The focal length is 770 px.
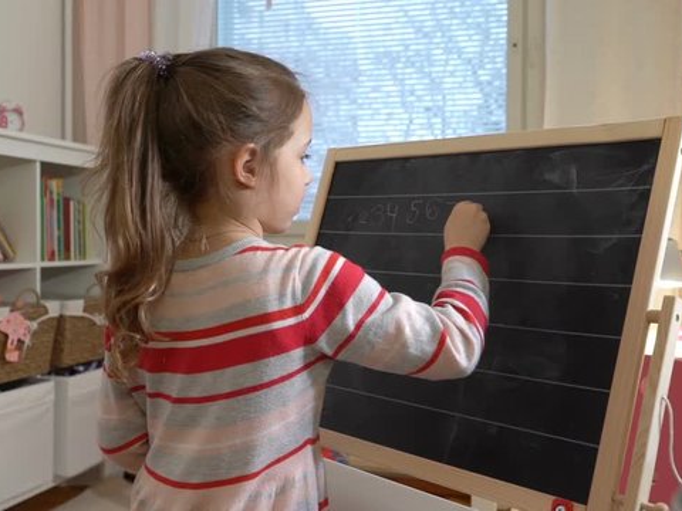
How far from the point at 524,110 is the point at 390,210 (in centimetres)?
164

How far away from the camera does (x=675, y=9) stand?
2569 mm

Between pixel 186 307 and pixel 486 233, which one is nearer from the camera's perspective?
pixel 186 307

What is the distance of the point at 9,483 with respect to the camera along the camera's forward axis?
2.62 metres

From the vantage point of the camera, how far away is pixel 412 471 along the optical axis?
4.22 ft

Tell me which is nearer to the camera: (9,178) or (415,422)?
(415,422)

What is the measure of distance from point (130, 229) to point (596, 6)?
218 centimetres

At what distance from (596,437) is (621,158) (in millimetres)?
416

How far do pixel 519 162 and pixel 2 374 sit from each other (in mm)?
2006

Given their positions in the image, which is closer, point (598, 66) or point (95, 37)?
point (598, 66)

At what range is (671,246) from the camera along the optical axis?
6.84 feet

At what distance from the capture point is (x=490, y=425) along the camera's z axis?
3.99 feet

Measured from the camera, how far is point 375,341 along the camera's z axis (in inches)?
41.1

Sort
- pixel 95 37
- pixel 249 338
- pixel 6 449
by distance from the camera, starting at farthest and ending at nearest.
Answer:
pixel 95 37 > pixel 6 449 > pixel 249 338

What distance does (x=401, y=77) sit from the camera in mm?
3112

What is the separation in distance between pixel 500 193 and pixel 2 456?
2.05 metres

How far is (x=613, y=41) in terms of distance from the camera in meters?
2.67

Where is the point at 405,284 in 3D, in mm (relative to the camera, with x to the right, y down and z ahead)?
(118, 53, 1401)

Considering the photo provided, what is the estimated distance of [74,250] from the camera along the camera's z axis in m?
3.16

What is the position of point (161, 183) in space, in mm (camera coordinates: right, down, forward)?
(-254, -101, 1093)

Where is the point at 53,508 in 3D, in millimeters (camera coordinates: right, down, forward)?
(-1043, 920, 2815)

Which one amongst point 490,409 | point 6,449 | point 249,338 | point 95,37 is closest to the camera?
point 249,338

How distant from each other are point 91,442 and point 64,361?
0.35 meters
